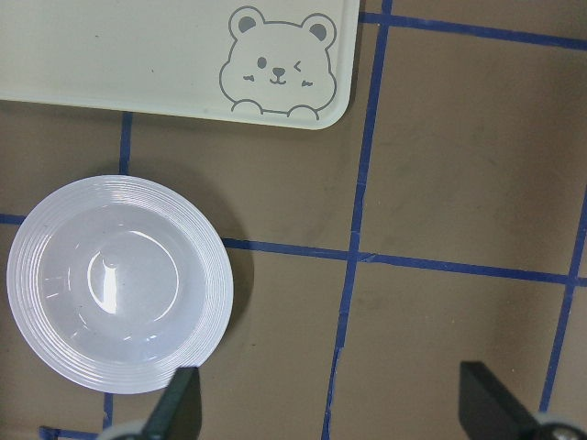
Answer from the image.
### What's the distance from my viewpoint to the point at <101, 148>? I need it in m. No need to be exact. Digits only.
0.43

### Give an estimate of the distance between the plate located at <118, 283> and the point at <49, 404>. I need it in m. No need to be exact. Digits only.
0.17

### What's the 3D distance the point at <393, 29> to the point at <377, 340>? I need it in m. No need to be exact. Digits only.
0.32

